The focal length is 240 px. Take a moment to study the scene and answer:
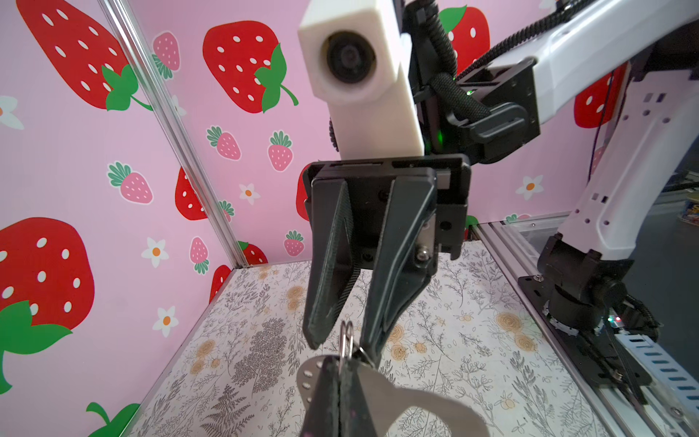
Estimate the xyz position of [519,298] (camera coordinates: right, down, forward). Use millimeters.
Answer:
(346, 123, 467)

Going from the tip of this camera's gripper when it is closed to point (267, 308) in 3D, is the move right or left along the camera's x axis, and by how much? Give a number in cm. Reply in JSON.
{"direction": "left", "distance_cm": 17.4}

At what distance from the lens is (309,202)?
0.156 metres

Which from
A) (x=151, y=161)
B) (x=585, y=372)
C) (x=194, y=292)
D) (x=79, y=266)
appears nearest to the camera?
(x=585, y=372)

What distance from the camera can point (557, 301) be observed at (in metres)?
0.382

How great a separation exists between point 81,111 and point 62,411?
473 millimetres

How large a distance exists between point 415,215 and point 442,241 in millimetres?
49

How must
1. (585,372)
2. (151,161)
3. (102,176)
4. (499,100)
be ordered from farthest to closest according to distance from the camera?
(151,161)
(102,176)
(585,372)
(499,100)

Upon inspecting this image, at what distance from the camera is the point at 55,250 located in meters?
0.392

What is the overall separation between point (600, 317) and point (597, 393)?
0.104 metres

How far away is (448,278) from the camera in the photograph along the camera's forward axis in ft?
1.782

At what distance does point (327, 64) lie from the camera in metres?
0.095

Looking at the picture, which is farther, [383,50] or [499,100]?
[499,100]

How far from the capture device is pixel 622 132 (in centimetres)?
28.1

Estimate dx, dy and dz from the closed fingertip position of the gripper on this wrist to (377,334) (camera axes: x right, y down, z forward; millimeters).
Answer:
(17, -11, 6)

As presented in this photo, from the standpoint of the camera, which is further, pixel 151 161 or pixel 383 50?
pixel 151 161

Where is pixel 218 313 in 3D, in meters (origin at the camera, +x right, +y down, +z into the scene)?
(-0.306, 0.199, 0.620)

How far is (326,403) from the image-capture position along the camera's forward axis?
0.228ft

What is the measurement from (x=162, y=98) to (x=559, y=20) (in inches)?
28.84

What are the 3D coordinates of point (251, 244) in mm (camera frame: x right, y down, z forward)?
(-288, 46, 800)

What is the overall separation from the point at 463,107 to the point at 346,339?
19.1cm

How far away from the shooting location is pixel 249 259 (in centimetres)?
83.1

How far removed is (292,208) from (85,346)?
1.588 ft

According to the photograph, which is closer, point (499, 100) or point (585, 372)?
point (499, 100)

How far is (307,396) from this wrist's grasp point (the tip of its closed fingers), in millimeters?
19

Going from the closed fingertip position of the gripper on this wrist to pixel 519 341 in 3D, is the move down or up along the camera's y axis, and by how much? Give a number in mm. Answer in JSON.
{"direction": "down", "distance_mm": 121}

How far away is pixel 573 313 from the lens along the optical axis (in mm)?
368
